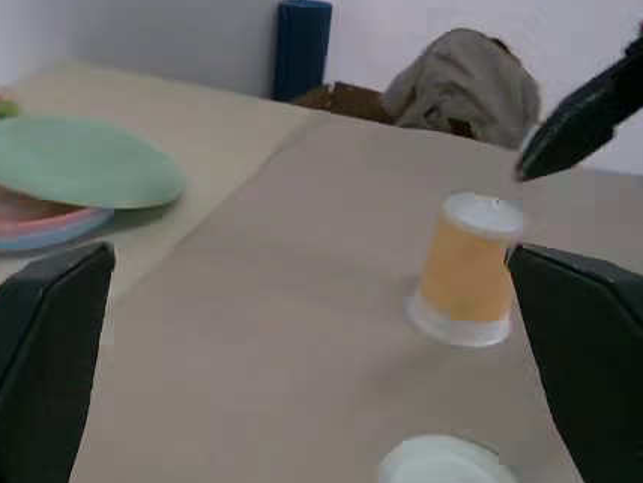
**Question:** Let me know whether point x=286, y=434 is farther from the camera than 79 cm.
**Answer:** no

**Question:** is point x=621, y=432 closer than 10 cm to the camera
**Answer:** yes

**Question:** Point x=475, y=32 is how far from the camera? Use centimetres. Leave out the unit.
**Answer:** 117.0

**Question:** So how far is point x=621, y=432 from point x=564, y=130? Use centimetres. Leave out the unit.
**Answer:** 19.5

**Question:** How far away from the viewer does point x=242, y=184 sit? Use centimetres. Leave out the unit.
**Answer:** 56.4

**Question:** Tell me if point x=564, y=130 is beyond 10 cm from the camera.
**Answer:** yes

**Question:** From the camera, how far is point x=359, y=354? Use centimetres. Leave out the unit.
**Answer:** 38.4

